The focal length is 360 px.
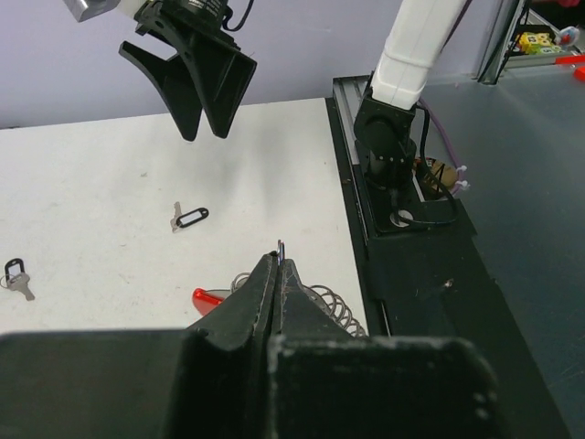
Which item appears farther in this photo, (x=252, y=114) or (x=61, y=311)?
(x=252, y=114)

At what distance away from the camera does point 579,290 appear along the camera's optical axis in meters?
0.399

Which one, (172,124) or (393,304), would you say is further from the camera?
(172,124)

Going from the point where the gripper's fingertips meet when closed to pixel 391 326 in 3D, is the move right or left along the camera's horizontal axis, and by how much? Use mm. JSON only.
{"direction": "right", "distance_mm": 115}

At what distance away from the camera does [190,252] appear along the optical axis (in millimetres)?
477

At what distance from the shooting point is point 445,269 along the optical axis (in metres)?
0.429

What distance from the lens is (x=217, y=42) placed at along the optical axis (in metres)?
0.326

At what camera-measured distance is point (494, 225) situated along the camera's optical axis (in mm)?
468

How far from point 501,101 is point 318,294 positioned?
1.698ft

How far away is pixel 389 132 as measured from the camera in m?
0.420

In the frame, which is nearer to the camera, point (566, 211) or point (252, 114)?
point (566, 211)

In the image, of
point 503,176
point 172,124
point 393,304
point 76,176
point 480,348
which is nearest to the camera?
point 480,348

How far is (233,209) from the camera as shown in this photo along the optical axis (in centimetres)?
52.2

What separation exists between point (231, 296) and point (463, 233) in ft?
1.423

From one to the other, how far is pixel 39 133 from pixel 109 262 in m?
0.404

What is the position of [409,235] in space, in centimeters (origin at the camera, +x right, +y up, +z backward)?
(15.4, -1.5, -46.7)

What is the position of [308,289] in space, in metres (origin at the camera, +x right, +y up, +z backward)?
(0.021, -0.078, -0.428)

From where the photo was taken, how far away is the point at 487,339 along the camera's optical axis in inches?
14.60

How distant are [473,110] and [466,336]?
1.433 ft

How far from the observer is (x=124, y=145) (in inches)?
25.46

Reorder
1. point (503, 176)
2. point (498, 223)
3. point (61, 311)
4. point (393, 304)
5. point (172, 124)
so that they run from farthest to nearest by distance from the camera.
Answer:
1. point (172, 124)
2. point (503, 176)
3. point (498, 223)
4. point (61, 311)
5. point (393, 304)

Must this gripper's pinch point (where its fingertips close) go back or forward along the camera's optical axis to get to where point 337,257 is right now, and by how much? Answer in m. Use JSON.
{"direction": "forward", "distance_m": 0.307}

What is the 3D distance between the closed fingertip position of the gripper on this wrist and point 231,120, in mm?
248

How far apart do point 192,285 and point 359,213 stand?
24.3 centimetres

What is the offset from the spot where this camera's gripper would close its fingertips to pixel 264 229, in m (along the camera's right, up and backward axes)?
(-0.031, 0.010, -0.345)

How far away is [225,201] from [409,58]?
1.010ft

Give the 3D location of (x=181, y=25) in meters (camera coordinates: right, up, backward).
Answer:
(-0.095, 0.172, -0.309)
